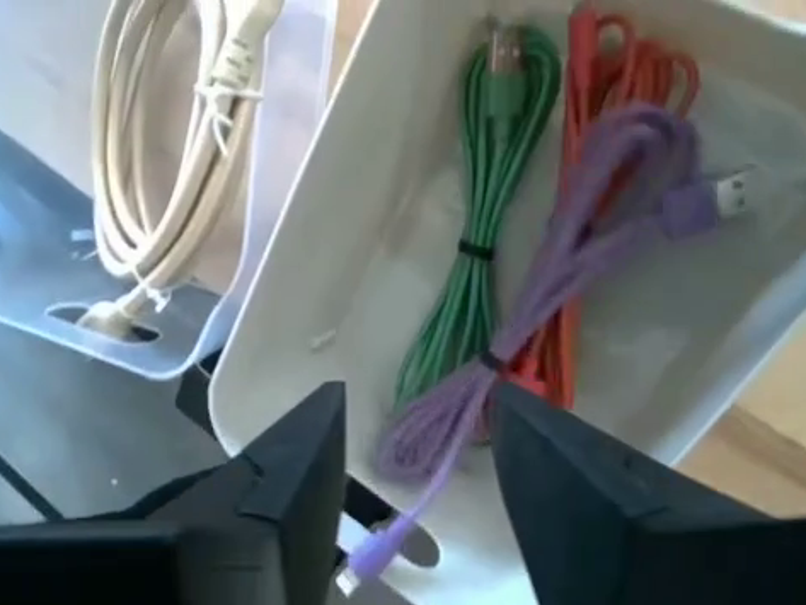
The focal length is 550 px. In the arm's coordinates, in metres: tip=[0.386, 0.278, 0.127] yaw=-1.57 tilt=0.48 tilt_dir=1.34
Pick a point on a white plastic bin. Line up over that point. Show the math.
White plastic bin: at (328, 256)
Going straight down, the gripper lands at: (530, 299)
Gap right in the picture ≈ -0.075 m
Gap up in the picture ≈ 0.011 m
Picture right, in the arm's axes = (cos(yaw), sin(yaw)) = (cos(-1.57), sin(-1.57)) = (0.001, -1.000)
Picture up, in the arm's axes = (-sin(yaw), cos(yaw)) = (1.000, 0.001)
Move = gap right · picture right + gap up · picture up = -0.075 · (0.001, -1.000) + 0.011 · (1.000, 0.001) = (0.011, 0.075) m
New position = tip + move = (0.386, 0.278) + (0.011, 0.075) = (0.397, 0.353) m
Length of the move = √(0.011² + 0.075²) = 0.076 m
Lined up before moving (within 0.02 m)? 0.076 ≥ 0.02, so no
